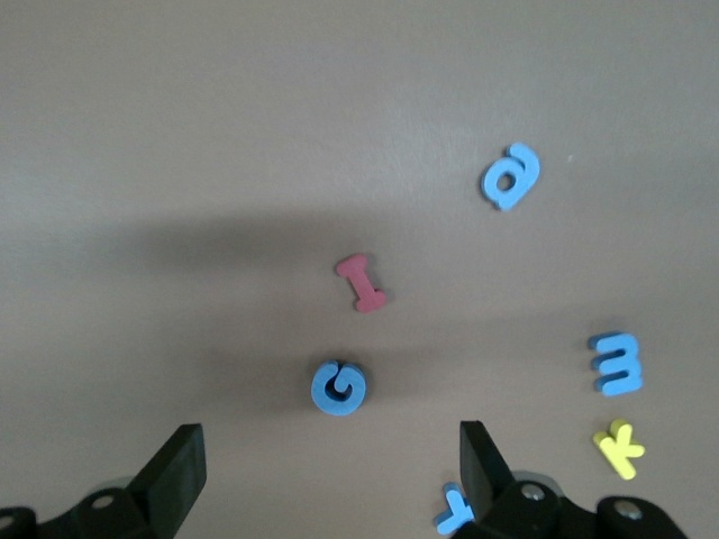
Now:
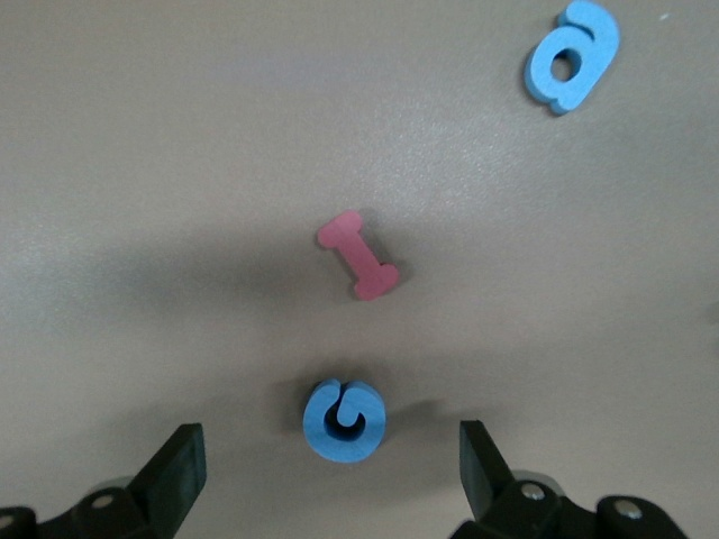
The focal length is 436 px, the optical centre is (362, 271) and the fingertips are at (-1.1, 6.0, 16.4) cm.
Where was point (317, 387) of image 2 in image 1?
[322, 364]
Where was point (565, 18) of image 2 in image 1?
[509, 153]
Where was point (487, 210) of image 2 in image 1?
[448, 263]
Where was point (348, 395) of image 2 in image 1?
[343, 372]
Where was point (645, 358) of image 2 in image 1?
[535, 368]
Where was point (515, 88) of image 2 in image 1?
[473, 189]
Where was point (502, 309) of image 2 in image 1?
[449, 327]
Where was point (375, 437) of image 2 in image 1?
[358, 400]
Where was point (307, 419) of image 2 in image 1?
[314, 384]
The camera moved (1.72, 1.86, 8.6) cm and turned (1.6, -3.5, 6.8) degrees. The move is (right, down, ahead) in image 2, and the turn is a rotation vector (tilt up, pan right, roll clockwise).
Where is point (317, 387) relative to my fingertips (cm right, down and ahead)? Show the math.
Same point in image 1: (322, 364)
Lens distortion: small
Without the rotation = (322, 364) rotated by (-1.6, 3.5, -6.8) degrees = (361, 379)
Disparity in x = 361 − 317 = 44 px
Pixels from centre = 361 − 362 = -1 px
Depth = (focal length × move right − pixels from centre × move ahead) / disparity = (436 × 1.72 − (-1) × 8.6) / 44 = (749.92 − (-8.6)) / 44 = 758.52 / 44 = 17.2 cm
Right of the camera = (x − centre x) × depth / focal length = (317 − 362) × 17.2 / 436 = -1.8 cm
Down from the camera = (y − centre y) × depth / focal length = (387 − 271) × 17.2 / 436 = 4.6 cm
From the fingertips = (right, down, depth) − fingertips = (-1.8, 4.6, 17.2) − (-1.1, 6.0, 16.4) = (-0.7, -1.4, 0.8) cm
Between the fingers? maybe
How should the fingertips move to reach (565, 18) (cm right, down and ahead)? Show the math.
Same point in image 1: (509, 153)
Lens distortion: small
Without the rotation = (509, 153) rotated by (-1.6, 3.5, -6.8) degrees = (523, 145)
Disparity in y = 145 − 18 = 127 px
Pixels from centre = 145 − 271 = -126 px
Depth = (focal length × move down − pixels from centre × move ahead) / disparity = (436 × 1.86 − (-126) × 8.6) / 127 = (810.96 − (-1083.6)) / 127 = 1894.56 / 127 = 14.9 cm
Right of the camera ≈ 7.0 cm
Down from the camera ≈ -8.8 cm
From the fingertips = (right, down, depth) − fingertips = (7.0, -8.8, 14.9) − (-1.1, 6.0, 16.4) = (8.1, -14.8, -1.5) cm
Between the fingers? no
